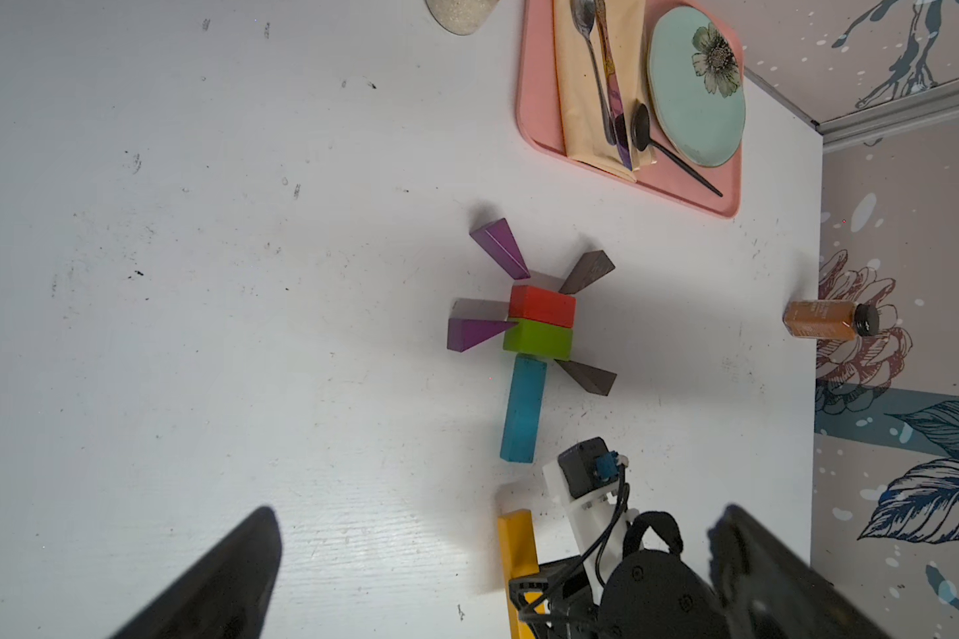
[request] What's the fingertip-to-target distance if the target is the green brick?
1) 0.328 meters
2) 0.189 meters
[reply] 1)
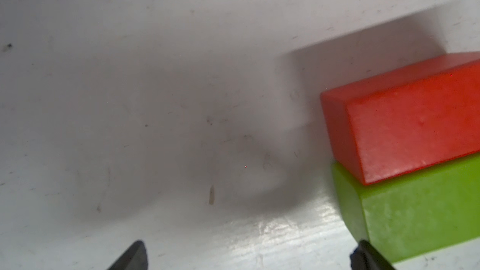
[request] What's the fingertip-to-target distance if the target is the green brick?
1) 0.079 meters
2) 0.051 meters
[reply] 1)
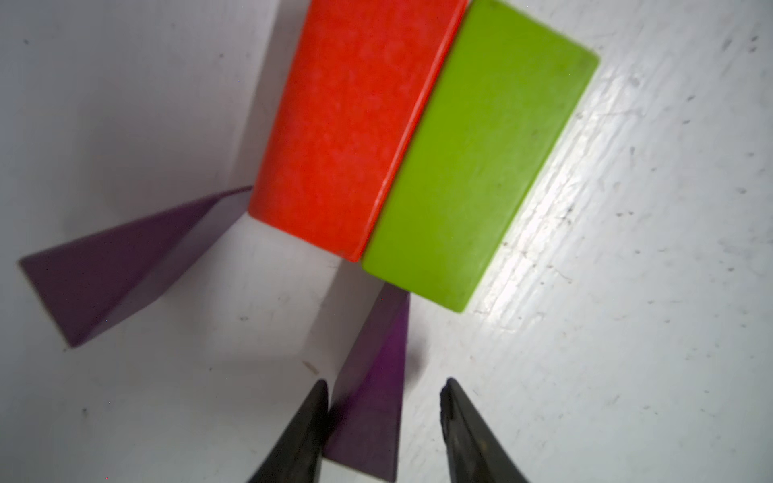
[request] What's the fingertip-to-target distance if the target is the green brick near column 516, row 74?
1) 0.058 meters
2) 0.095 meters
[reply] 2)
